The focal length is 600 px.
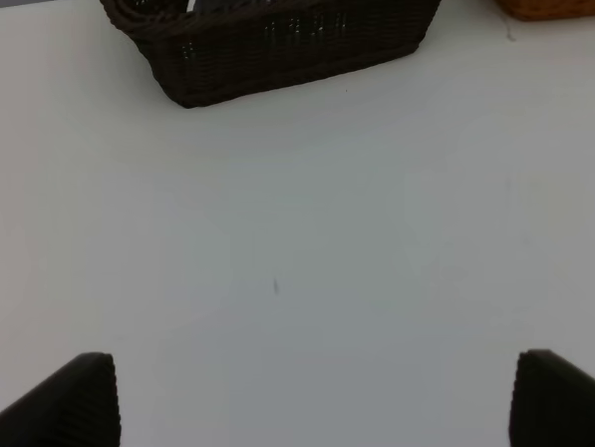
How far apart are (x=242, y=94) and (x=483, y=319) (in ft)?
0.87

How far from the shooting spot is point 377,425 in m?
0.35

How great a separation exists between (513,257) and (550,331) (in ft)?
0.18

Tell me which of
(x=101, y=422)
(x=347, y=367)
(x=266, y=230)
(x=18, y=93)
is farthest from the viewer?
(x=18, y=93)

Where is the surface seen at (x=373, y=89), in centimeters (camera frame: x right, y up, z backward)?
(6.4, 11.4, -51.5)

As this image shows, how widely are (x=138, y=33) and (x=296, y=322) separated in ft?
0.74

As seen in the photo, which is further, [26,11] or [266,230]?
[26,11]

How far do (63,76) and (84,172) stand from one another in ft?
0.37

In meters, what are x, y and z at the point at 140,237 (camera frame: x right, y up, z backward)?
(-0.111, -0.010, -0.428)

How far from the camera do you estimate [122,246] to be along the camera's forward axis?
42.4 cm

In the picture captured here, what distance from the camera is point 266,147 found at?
0.48 meters

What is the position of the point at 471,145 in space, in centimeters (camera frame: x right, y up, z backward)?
(13.7, 6.2, -47.7)

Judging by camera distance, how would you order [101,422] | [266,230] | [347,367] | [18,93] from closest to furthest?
[101,422] → [347,367] → [266,230] → [18,93]

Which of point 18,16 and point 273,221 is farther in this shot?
point 18,16

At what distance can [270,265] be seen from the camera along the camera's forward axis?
0.41 meters

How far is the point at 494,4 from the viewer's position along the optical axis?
580mm

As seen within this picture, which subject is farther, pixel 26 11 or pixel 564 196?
pixel 26 11

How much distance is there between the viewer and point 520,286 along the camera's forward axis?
1.325ft

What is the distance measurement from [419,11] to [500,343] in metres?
0.27

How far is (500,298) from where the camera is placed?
0.40 metres

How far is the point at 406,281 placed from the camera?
0.41m

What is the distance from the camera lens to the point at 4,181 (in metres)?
0.46

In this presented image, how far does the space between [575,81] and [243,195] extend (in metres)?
0.30
